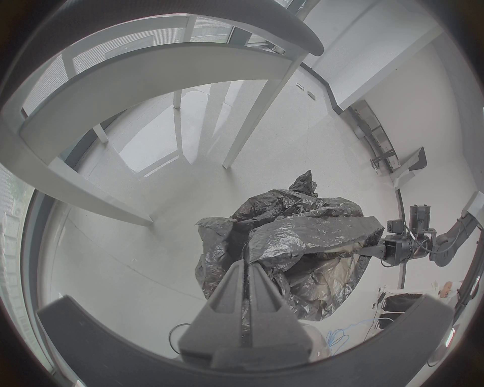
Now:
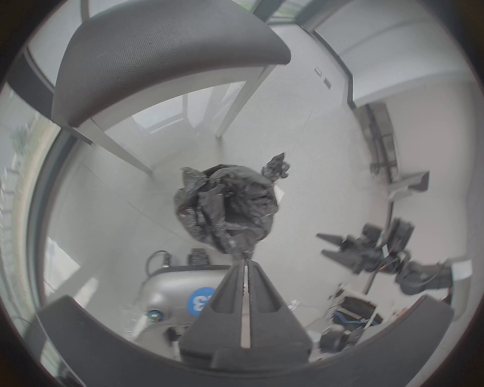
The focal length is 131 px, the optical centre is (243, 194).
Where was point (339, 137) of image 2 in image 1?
[338, 143]
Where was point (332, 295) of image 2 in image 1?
[375, 303]
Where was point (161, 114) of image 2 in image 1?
[154, 152]
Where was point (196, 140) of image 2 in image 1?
[201, 176]
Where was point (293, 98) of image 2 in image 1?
[287, 115]
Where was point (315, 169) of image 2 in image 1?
[329, 180]
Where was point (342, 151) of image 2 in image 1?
[345, 155]
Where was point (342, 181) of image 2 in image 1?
[354, 185]
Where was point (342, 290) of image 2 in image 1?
[383, 293]
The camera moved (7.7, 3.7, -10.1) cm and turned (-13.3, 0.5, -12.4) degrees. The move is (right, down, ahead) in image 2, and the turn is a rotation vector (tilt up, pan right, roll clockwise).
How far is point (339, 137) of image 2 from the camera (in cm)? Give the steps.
Match in image 1: (338, 143)
Lens distortion: too large to triangulate
Estimated depth ≈ 100.2 cm
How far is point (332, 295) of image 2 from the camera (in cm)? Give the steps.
Match in image 1: (375, 303)
Lens distortion: too large to triangulate
Estimated depth ≈ 105.4 cm
